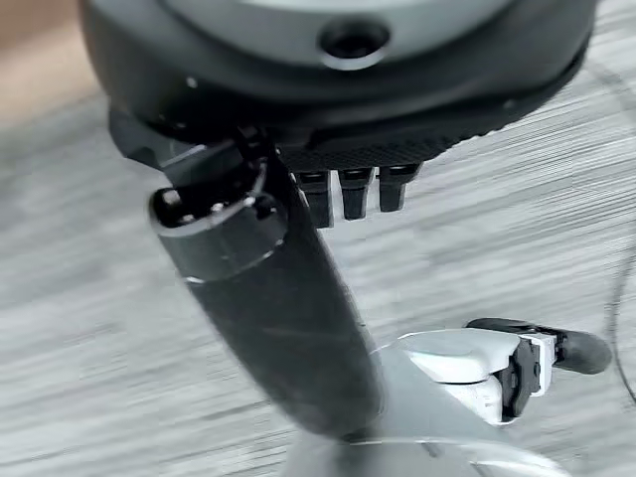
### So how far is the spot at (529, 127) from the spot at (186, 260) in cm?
85.3 centimeters

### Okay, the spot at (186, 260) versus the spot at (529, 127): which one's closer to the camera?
The spot at (186, 260)

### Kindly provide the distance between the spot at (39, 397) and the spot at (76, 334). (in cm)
19.2 centimeters

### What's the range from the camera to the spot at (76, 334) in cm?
77.6 centimeters

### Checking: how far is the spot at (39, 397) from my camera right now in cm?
76.8 centimeters

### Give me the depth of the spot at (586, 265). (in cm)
60.0 centimeters

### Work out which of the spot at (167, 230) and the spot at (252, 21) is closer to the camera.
The spot at (252, 21)

